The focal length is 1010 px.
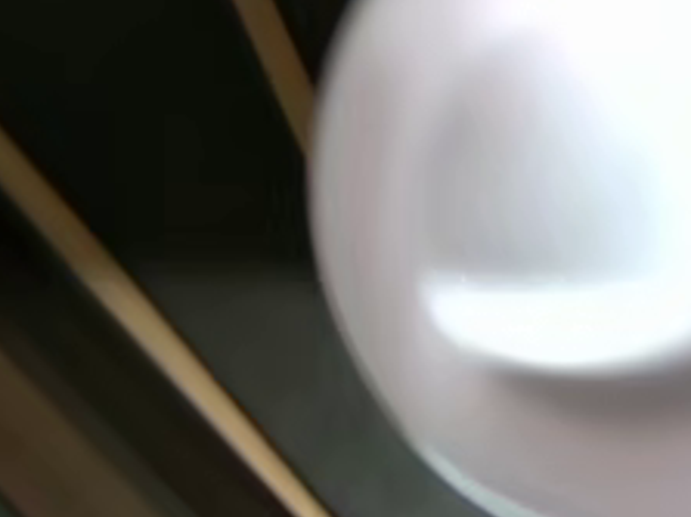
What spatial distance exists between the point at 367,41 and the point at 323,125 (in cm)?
1.5

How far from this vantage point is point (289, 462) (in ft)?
0.679

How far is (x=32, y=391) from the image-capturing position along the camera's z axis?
0.212 meters

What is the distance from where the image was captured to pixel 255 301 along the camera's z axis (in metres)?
0.208

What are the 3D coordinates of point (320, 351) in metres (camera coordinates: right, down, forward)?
(-0.004, 0.019, 0.206)

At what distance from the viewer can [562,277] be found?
20.1cm

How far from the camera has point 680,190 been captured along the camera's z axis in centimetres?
19.8

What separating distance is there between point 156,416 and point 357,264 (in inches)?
2.63

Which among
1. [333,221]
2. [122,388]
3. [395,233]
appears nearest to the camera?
[333,221]

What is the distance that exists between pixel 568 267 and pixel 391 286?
4.1cm

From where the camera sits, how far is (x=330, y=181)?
161 mm

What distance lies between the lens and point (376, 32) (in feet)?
0.528

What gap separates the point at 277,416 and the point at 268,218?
4.0cm

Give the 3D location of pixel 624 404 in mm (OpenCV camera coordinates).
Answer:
(56, 29, 196)

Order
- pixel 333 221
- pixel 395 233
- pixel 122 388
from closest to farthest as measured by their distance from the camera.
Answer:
1. pixel 333 221
2. pixel 395 233
3. pixel 122 388

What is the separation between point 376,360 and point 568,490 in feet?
0.134

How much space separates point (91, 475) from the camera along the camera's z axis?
21.2 centimetres

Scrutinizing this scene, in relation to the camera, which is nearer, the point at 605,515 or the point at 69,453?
the point at 605,515

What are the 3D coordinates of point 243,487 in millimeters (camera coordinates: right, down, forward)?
(-20, 46, 208)

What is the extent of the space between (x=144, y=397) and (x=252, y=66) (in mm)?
70

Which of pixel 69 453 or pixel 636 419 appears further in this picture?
pixel 69 453

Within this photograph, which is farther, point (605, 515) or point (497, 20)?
point (497, 20)

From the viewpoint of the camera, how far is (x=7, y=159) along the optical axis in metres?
0.211
